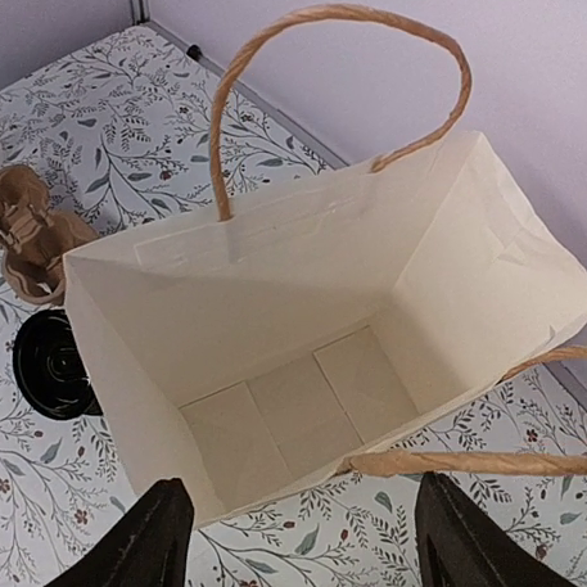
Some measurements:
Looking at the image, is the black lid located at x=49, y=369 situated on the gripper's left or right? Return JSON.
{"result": "left"}
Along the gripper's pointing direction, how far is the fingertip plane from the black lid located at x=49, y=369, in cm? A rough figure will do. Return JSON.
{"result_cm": 20}
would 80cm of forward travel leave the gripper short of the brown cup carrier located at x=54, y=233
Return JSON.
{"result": false}
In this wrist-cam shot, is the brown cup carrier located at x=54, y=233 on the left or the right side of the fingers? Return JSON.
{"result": "left"}
